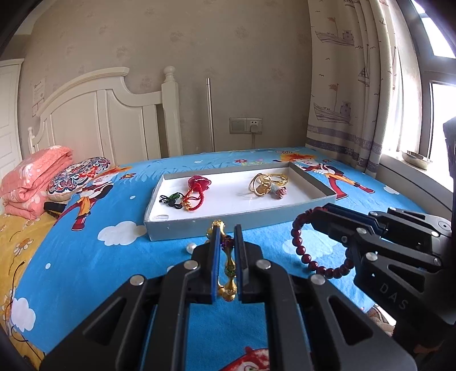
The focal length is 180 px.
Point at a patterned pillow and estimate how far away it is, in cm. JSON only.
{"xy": [76, 175], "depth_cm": 53.4}
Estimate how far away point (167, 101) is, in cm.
77.4
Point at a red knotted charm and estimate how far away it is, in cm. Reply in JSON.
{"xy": [198, 183], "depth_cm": 30.9}
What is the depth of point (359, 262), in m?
0.07
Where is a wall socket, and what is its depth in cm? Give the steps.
Position in the image: (239, 125)
Edge pixels: (229, 125), (262, 125)
Size in the image = 262 - 229 = 33 px
Physical size ≈ 17.7 cm
Distance from the camera = focal length · physical size / size in the image = 180 · 17.7 / 33 = 96.5 cm
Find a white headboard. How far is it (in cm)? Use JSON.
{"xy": [92, 115], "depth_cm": 77.8}
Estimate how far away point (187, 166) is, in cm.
49.3
